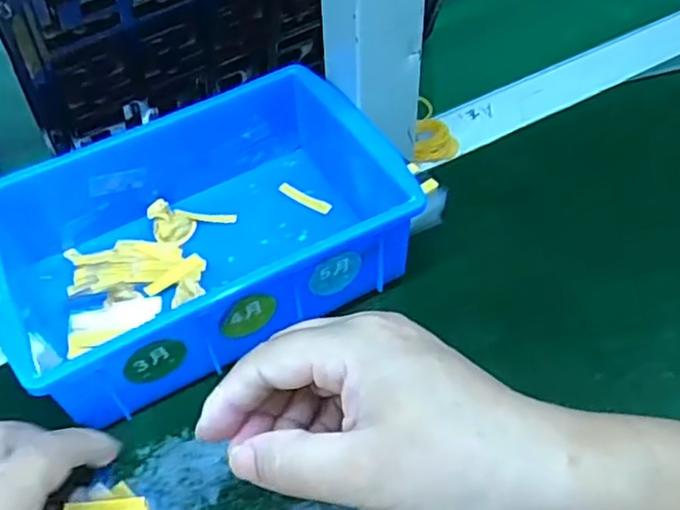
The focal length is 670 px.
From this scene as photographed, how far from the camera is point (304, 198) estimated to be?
39.8 cm

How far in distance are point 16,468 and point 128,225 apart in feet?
0.604

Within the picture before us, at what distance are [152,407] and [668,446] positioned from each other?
224 mm

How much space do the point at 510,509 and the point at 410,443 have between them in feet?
0.115

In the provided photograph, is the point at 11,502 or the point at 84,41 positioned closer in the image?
the point at 11,502

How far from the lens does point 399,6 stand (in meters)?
0.331

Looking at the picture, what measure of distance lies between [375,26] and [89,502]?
25.9 cm

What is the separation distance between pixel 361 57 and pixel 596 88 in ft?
0.724

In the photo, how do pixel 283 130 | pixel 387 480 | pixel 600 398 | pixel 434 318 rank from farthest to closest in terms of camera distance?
1. pixel 283 130
2. pixel 434 318
3. pixel 600 398
4. pixel 387 480

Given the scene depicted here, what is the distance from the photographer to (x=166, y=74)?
39.2 centimetres

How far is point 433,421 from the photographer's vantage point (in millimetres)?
200

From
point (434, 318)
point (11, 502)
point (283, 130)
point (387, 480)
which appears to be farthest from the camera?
point (283, 130)

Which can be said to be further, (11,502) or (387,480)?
(11,502)

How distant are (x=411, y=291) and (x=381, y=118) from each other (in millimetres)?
98

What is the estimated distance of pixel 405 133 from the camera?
0.394 metres

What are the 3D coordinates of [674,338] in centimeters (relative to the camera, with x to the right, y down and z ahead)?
(17.2, 4.3, 34.3)

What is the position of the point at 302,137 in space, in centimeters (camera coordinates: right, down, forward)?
(-2.4, -7.3, 41.6)

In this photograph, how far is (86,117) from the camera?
38.4 cm

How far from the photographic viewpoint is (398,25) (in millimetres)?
339

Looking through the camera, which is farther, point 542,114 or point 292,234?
point 542,114

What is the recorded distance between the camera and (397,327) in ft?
0.725

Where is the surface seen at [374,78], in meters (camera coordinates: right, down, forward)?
(0.018, -0.093, 0.352)

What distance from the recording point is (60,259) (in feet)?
1.260
